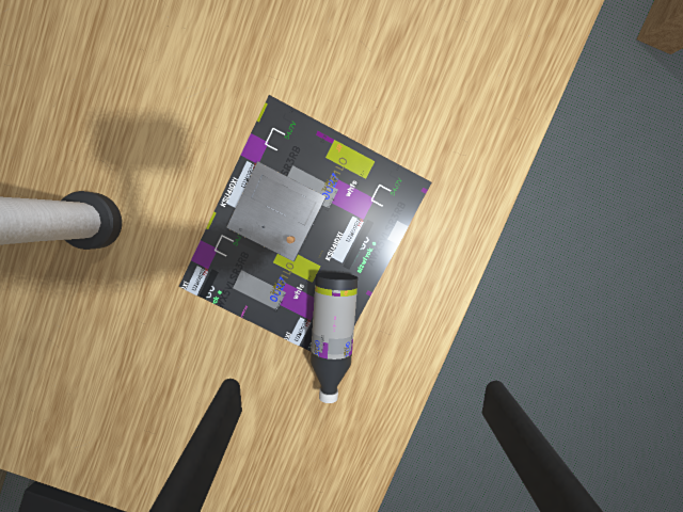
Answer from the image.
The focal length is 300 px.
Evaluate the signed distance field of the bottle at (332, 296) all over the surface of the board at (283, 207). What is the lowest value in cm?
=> roughly 4 cm
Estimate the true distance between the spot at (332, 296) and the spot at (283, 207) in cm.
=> roughly 16 cm
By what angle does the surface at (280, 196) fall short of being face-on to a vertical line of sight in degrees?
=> roughly 0 deg
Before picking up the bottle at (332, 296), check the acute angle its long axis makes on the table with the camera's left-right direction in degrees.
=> roughly 86 deg
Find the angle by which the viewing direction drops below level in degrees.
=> roughly 84 deg
